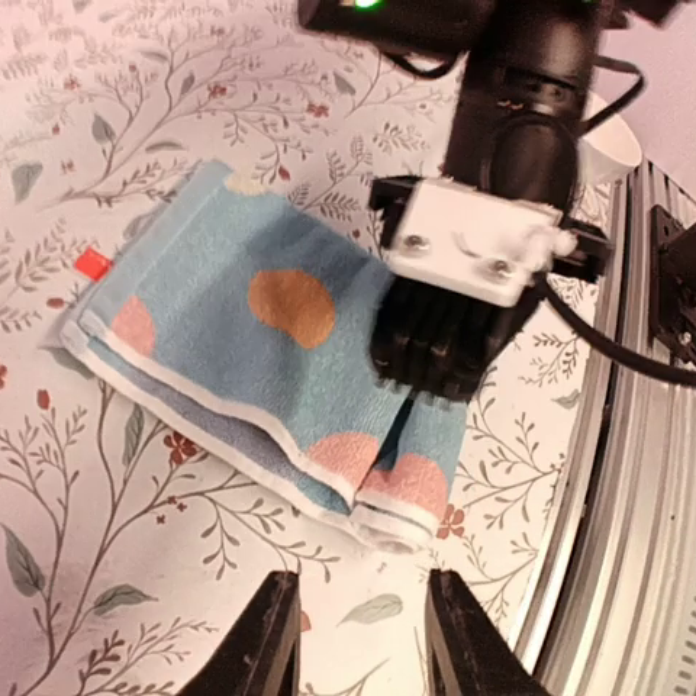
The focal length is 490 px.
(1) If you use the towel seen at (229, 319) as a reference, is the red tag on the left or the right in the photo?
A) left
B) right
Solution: A
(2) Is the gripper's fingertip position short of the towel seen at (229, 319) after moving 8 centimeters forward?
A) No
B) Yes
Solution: B
